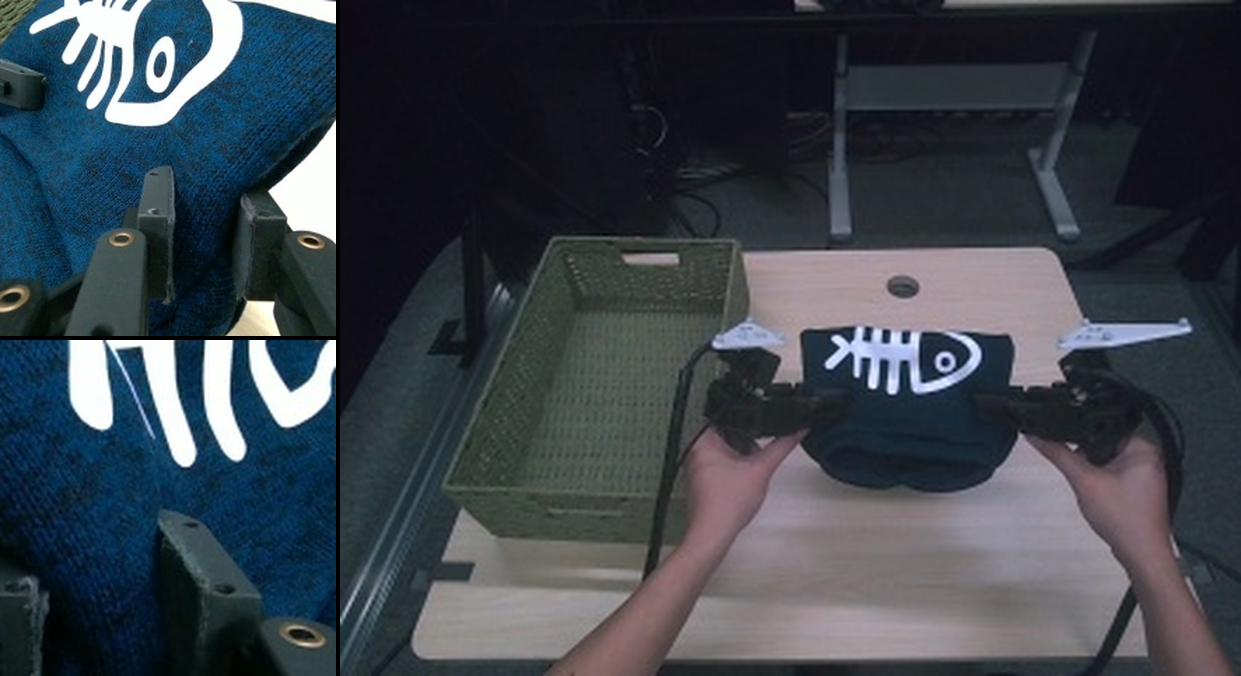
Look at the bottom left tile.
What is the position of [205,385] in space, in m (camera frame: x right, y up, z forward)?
(0.008, 0.029, 0.127)

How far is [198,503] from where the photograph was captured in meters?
0.120

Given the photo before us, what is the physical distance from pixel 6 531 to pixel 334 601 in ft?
0.315

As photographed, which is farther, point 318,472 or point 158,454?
point 318,472

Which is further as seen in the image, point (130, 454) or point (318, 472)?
point (318, 472)

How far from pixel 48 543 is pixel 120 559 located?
0.043 ft

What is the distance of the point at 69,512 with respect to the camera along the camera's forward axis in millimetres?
80

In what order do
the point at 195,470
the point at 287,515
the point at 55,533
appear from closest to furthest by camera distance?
the point at 55,533, the point at 195,470, the point at 287,515

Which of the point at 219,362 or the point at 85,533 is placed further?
the point at 219,362

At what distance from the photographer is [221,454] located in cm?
13.1

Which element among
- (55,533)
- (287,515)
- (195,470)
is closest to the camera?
(55,533)

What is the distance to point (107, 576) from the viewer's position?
0.272 feet

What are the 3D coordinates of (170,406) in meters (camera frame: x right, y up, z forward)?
(0.000, 0.022, 0.117)

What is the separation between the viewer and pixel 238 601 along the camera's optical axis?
0.077 metres

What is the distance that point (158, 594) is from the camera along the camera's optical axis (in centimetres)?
9.1

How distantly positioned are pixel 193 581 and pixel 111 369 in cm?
4.1

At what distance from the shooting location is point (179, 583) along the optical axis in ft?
0.278

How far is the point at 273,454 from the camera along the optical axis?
14.7 cm

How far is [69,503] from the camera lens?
0.263 ft

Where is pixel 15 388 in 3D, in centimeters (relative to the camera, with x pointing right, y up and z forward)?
(-2.4, 1.9, 7.7)

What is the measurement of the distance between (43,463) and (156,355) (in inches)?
1.75

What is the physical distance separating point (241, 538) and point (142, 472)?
0.045m

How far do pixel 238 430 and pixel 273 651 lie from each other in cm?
7.9
